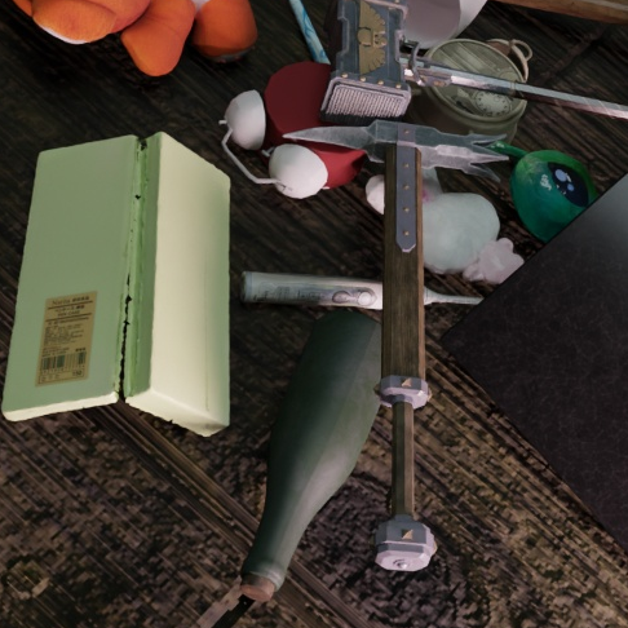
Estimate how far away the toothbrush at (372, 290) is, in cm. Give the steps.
Edges: (241, 287), (481, 301)
Real span across the view ≈ 15.7 cm
Span in the image = sqrt((481 - 241)^2 + (301 - 287)^2) = 240 px
Focal length ≈ 1190 px
Depth = focal length * real span / span in the image = 1190 * 15.7 / 240 = 77.8 cm
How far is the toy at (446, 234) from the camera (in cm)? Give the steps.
Edges: (382, 176), (481, 283)
Real span across the view ≈ 10.1 cm
Span in the image = sqrt((481 - 382)^2 + (283 - 176)^2) = 146 px
Depth = focal length * real span / span in the image = 1190 * 10.1 / 146 = 82.3 cm
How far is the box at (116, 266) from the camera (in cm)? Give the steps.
Edges: (161, 132), (161, 419)
Real span across the view ≈ 17.0 cm
Span in the image = 419 - 132 = 287 px
Depth = focal length * real span / span in the image = 1190 * 17.0 / 287 = 70.5 cm
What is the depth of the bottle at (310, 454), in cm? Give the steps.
Edges: (367, 315), (250, 598)
Real span across the view ≈ 17.4 cm
Span in the image = sqrt((367 - 250)^2 + (598 - 315)^2) = 306 px
Depth = focal length * real span / span in the image = 1190 * 17.4 / 306 = 67.7 cm
